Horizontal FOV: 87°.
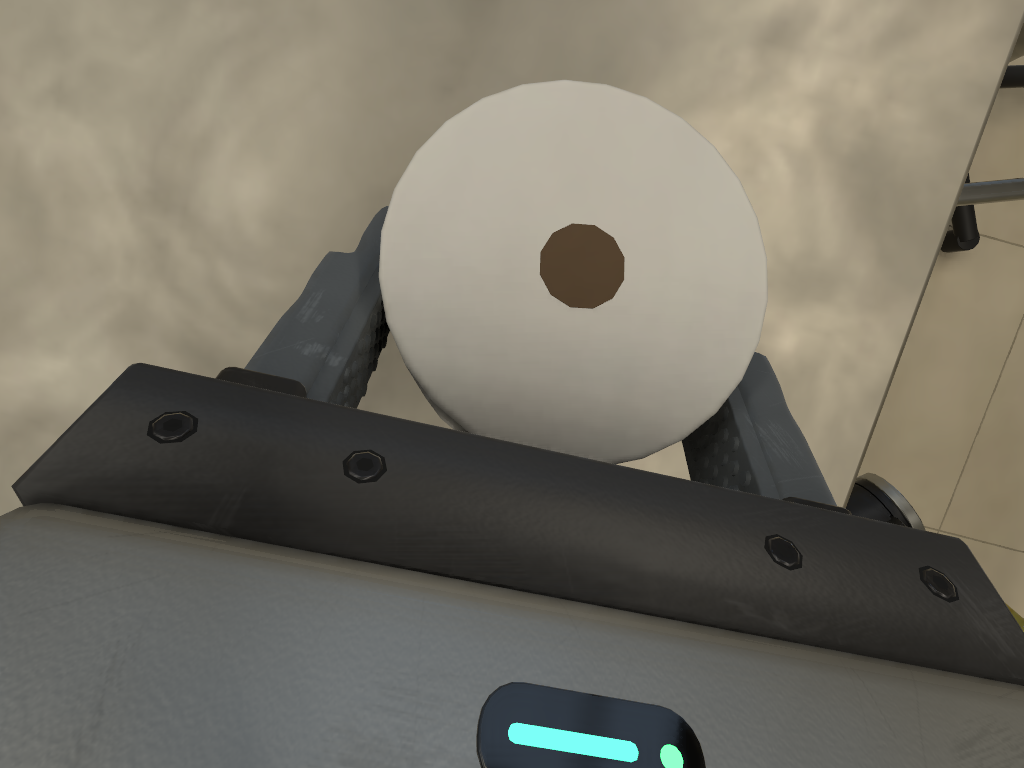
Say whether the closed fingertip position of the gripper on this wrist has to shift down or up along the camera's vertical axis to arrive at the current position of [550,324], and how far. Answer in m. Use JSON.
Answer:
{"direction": "down", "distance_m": 0.019}

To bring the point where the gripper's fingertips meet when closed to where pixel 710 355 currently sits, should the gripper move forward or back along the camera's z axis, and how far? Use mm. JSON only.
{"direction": "back", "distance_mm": 51}

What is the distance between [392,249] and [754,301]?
2.62 inches

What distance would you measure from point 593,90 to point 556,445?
0.217ft

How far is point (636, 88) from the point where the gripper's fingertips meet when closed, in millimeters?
88

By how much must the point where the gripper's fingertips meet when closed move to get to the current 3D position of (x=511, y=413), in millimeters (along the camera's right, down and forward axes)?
(-10, 34, -56)

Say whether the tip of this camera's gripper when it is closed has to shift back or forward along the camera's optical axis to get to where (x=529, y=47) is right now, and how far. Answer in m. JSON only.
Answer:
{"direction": "forward", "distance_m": 0.035}

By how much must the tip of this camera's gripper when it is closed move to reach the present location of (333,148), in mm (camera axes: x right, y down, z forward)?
(-72, -53, 40)

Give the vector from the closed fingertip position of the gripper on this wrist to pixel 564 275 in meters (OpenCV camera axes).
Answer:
(0.000, 0.010, -0.053)

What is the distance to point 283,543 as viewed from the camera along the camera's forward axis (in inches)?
2.07

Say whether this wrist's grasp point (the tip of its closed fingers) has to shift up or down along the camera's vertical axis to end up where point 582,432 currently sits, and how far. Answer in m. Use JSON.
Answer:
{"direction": "down", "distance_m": 0.038}

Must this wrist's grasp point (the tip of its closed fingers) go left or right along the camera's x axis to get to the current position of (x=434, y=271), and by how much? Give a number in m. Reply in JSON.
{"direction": "left", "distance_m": 0.023}

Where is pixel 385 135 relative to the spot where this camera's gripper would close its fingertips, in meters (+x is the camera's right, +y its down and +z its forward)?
(-0.054, -0.057, 0.040)

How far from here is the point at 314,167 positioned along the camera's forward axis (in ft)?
0.63

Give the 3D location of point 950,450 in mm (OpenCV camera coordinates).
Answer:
(921, 140, 1139)

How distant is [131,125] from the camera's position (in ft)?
0.62

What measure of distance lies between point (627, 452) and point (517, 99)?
0.220 ft

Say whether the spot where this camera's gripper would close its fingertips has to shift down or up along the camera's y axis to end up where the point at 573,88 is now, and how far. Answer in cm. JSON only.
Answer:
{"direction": "up", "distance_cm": 2.6}

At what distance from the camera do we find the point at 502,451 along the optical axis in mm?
67

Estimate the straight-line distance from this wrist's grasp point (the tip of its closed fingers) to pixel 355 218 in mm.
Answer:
84
